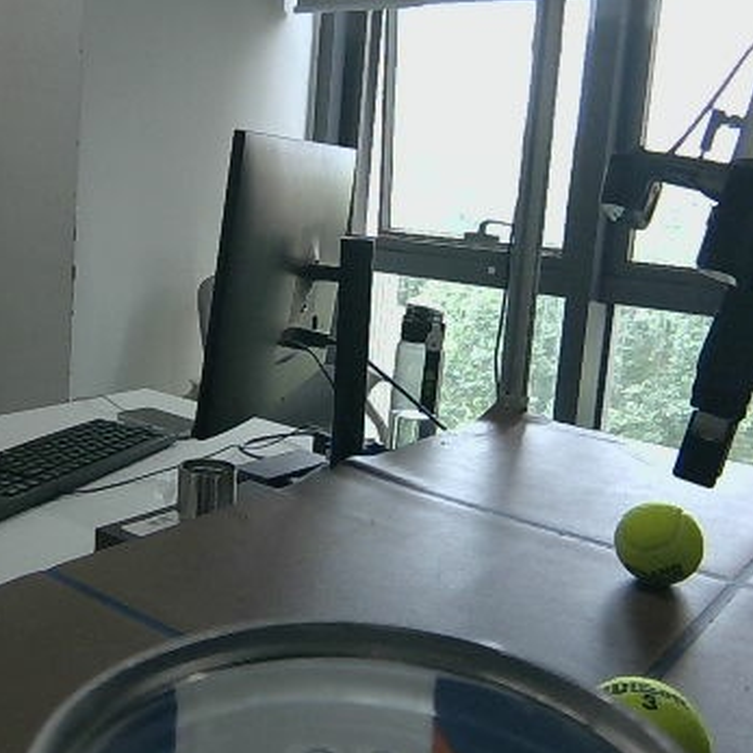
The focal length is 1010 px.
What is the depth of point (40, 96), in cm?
242.5
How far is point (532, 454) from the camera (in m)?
1.182
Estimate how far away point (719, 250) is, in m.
0.515
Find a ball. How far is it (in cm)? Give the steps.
Location: (660, 543)
Edges: (641, 506), (678, 580)
Size in the image = √((678 − 641)² + (580 − 506)²) = 83 px
Physical size ≈ 6.2 cm
Depth = focal length × physical size / size in the image = 1010 × 6.2 / 83 = 75.4 cm
